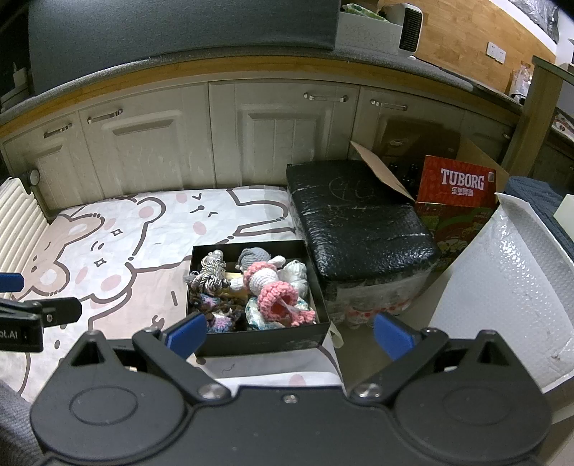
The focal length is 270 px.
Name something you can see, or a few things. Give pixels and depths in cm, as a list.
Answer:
- pink jellyfish (278,299): 36.6 cm
- black open box (258,341): 36.0 cm
- cartoon bear mat (118,251): 50.4 cm
- grey ball (253,256): 45.1 cm
- red Tuborg carton (459,186): 56.0 cm

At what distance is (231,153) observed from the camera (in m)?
0.644

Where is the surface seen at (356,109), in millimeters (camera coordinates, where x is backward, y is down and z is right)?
(-609, -367, 165)

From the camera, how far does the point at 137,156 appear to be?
1.888ft

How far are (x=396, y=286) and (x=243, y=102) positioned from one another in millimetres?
527

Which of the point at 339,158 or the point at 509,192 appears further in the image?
the point at 339,158

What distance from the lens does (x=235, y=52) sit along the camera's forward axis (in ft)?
1.411

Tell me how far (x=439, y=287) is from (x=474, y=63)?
1.659 m

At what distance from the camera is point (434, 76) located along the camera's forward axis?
518 mm

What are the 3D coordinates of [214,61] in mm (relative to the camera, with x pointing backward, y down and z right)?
(-437, -396, -163)

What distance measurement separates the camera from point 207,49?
1.342 feet

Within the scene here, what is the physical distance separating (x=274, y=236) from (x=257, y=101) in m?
0.326

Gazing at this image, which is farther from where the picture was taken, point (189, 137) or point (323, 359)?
point (189, 137)

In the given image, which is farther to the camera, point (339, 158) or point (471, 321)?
point (339, 158)

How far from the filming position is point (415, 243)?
48.5 centimetres

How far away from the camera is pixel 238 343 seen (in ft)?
1.172

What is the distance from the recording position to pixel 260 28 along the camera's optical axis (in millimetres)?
394

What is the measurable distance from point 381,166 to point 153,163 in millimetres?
598
